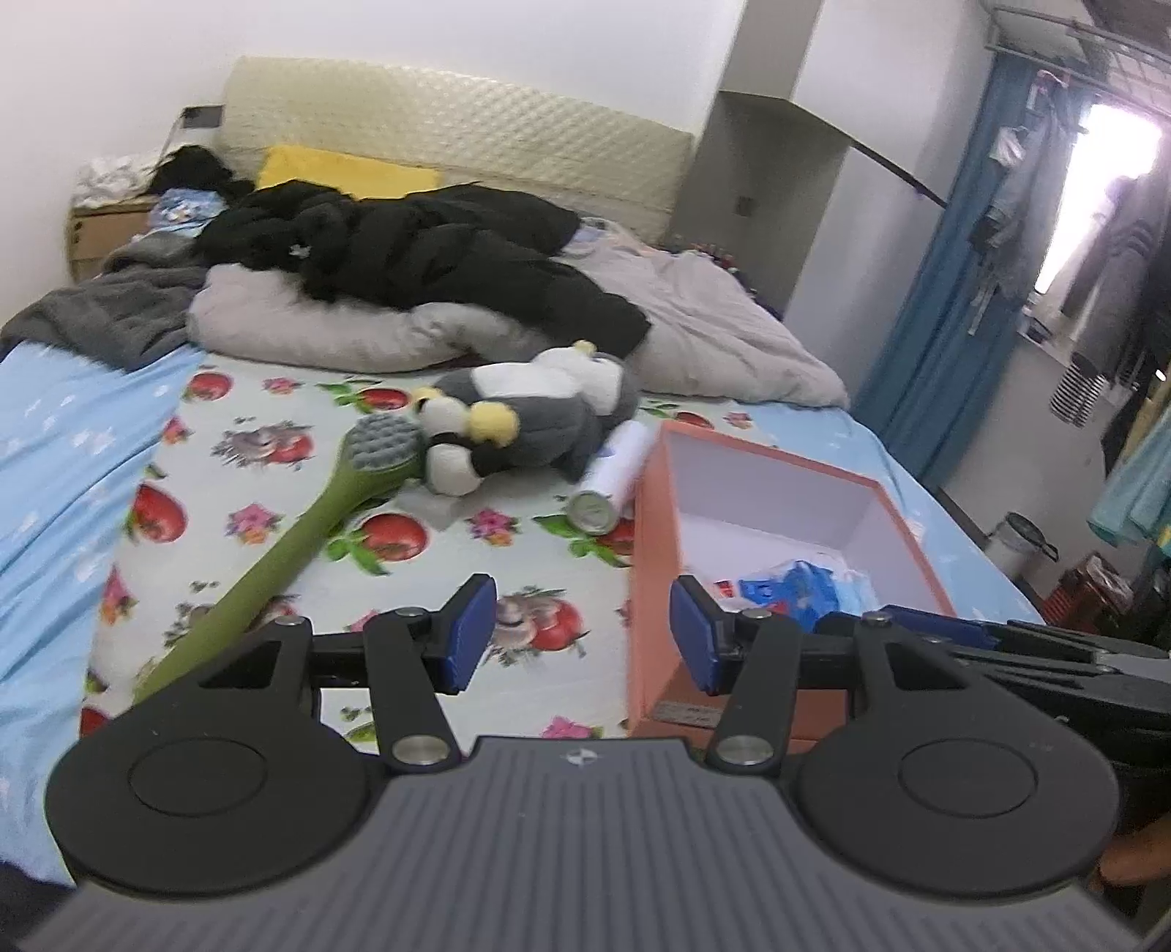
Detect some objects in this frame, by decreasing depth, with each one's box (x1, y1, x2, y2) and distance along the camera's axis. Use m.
- blue curtain: [853, 54, 1037, 489]; 2.118 m
- metal trash can: [984, 512, 1059, 581]; 1.678 m
- yellow pillow: [256, 145, 441, 198]; 1.517 m
- beige blanket: [188, 221, 848, 407]; 1.070 m
- black jacket: [196, 181, 648, 357]; 0.786 m
- gray blanket: [102, 231, 202, 274]; 0.783 m
- pink storage box: [629, 421, 954, 750]; 0.663 m
- gray plush toy: [414, 341, 640, 496]; 0.607 m
- white cylindrical canister: [565, 420, 656, 535]; 0.584 m
- green massage hammer: [135, 412, 423, 702]; 0.543 m
- blue plastic package: [738, 560, 839, 632]; 0.519 m

